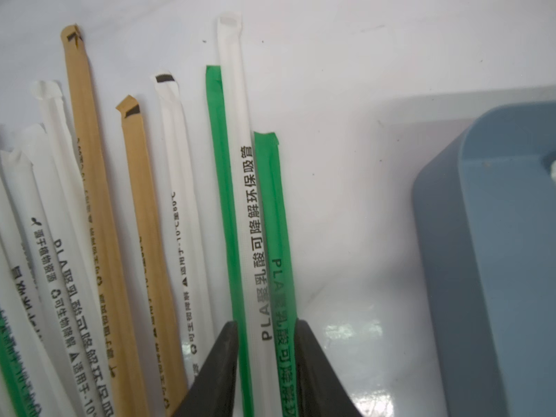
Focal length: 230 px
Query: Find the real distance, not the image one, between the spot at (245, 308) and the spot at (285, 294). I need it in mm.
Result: 20mm.
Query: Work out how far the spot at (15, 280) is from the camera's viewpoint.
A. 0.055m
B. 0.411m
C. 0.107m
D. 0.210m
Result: C
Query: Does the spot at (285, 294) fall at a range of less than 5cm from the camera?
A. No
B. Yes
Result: A
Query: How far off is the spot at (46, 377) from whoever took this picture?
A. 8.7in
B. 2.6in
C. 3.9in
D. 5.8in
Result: C
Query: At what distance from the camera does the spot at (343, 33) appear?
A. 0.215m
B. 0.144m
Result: B
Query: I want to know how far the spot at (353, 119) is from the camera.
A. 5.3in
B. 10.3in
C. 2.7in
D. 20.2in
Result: A
